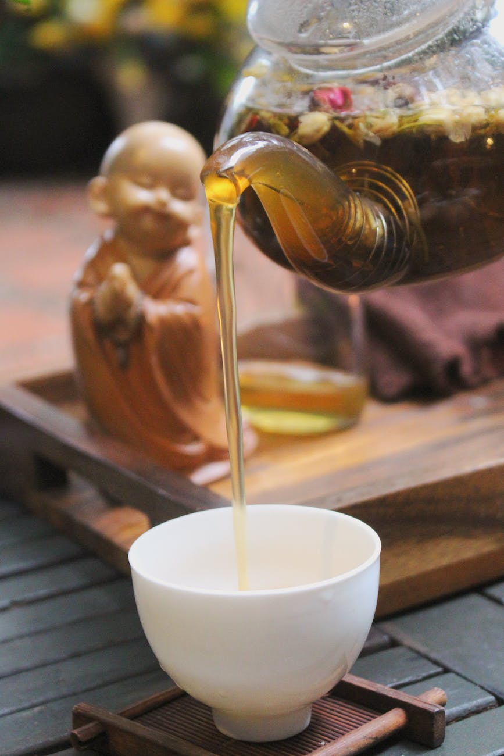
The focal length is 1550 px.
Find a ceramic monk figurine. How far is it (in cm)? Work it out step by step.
Position in the image: (150, 302)
Edges: (140, 124), (165, 466)
Size in the image = sqrt((165 - 140)**2 + (466 - 124)**2) = 343 px
True size ~ 13.4 cm
Depth = focal length * true size / size in the image = 1550 * 13.4 / 343 = 60.6 cm
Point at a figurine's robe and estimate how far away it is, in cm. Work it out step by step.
Position in the image: (155, 360)
Edges: (110, 233), (182, 469)
Size in the image = sqrt((182 - 110)**2 + (469 - 233)**2) = 247 px
True size ~ 9.7 cm
Depth = focal length * true size / size in the image = 1550 * 9.7 / 247 = 60.9 cm
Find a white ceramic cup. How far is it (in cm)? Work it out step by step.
Position in the image: (263, 620)
Edges: (143, 624), (376, 595)
Size in the image = sqrt((376 - 143)**2 + (624 - 595)**2) = 235 px
True size ~ 6.2 cm
Depth = focal length * true size / size in the image = 1550 * 6.2 / 235 = 40.9 cm
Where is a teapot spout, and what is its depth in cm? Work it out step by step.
Position in the image: (321, 209)
Edges: (214, 153), (410, 256)
Size in the image = sqrt((410 - 214)**2 + (256 - 153)**2) = 221 px
True size ~ 6.4 cm
Depth = focal length * true size / size in the image = 1550 * 6.4 / 221 = 44.9 cm
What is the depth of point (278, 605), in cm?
39.1
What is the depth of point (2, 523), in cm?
61.5
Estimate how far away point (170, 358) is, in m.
0.602
